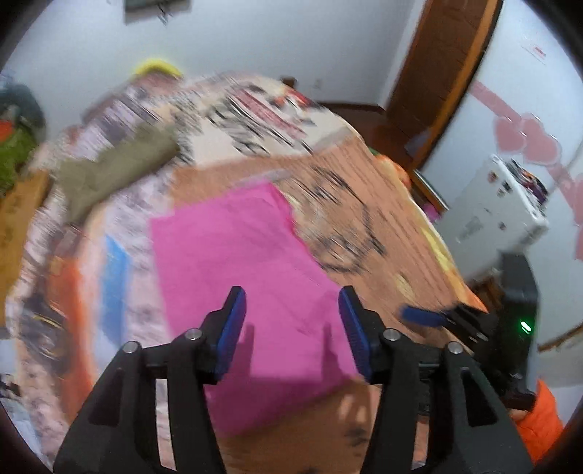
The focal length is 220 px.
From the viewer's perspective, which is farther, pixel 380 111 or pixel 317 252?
pixel 380 111

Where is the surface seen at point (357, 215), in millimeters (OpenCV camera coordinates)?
(106, -33, 360)

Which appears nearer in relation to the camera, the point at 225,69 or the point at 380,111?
the point at 225,69

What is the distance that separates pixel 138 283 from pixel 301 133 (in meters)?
0.438

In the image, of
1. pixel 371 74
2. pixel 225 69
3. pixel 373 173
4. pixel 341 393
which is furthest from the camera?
pixel 371 74

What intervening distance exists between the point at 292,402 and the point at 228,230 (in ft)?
0.627

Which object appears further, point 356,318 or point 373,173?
point 373,173

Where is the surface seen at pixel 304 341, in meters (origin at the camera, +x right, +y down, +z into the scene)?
(0.010, 0.095, 0.184)

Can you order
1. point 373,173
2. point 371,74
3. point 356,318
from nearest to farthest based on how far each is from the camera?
point 356,318 → point 373,173 → point 371,74

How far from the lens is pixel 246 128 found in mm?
451

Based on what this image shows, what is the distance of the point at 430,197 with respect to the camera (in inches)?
48.65

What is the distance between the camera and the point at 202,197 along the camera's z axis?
1.066 ft

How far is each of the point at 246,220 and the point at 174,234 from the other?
8.9 centimetres

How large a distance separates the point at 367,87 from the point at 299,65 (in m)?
0.832

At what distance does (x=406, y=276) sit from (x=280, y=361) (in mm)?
238

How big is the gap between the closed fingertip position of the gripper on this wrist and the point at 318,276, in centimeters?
11.6

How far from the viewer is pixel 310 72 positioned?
4.826ft

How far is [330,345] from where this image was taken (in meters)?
0.185

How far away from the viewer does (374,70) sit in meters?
1.634

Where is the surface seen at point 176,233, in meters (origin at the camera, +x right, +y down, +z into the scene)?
(-0.135, -0.002, 0.235)

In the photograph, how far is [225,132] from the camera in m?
0.425

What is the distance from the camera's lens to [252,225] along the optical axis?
26.4 centimetres

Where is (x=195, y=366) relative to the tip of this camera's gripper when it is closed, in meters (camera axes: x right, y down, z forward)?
(-0.032, 0.008, -0.071)

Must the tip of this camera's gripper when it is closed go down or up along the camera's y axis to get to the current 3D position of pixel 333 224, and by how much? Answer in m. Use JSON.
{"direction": "up", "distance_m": 0.050}

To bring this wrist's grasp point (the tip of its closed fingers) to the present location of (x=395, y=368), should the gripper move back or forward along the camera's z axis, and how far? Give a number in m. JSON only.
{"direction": "back", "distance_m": 0.074}

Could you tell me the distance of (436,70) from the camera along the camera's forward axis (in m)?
1.255

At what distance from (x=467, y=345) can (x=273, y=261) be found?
0.225 m
